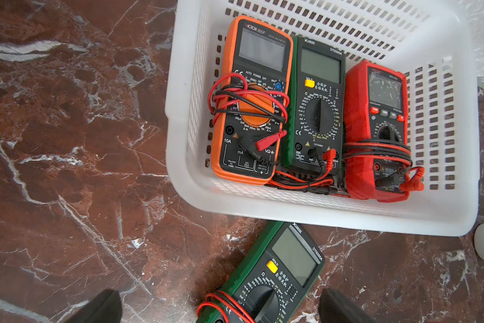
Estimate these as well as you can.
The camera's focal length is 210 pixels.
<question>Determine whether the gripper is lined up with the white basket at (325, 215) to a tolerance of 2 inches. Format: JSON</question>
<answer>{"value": false}</answer>
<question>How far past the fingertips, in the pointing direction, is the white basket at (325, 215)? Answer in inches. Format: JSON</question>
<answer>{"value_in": 3.4}</answer>
